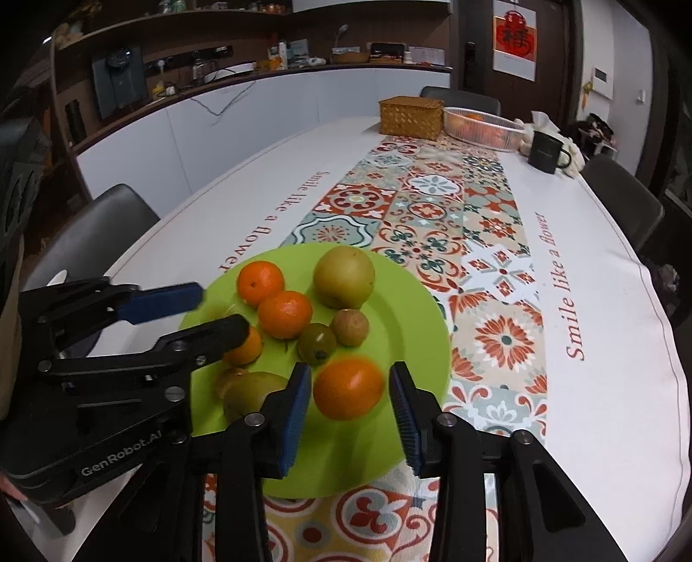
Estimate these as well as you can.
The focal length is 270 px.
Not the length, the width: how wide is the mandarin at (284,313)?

About 3.5 centimetres, judging by the image.

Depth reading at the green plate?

I'd say 13.8 centimetres.

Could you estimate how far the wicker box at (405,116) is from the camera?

About 56.1 centimetres.

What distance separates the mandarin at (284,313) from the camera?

The mandarin at (284,313) sits about 18.5 centimetres away.

